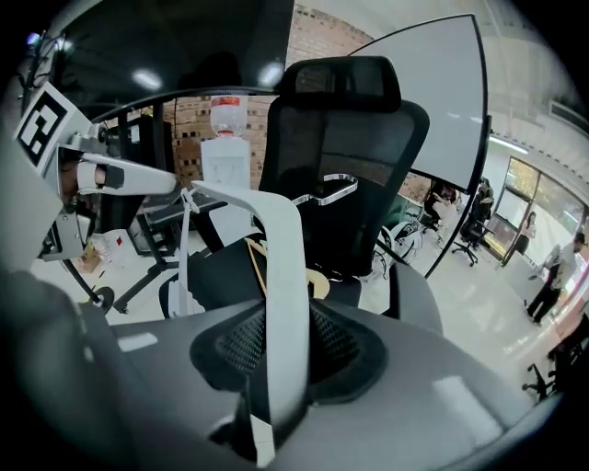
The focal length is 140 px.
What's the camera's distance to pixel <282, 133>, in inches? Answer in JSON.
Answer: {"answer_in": 15.8}
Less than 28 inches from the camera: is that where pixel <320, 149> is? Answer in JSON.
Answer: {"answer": true}
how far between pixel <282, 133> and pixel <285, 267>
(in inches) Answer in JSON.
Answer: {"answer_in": 18.2}
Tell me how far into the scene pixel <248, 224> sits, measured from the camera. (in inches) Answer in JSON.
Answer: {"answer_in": 39.1}
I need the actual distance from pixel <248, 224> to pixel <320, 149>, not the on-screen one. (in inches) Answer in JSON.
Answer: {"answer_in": 30.4}
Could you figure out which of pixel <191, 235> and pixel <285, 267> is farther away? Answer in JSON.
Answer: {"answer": "pixel <191, 235>"}
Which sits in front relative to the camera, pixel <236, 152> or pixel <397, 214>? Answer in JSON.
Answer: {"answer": "pixel <236, 152>"}
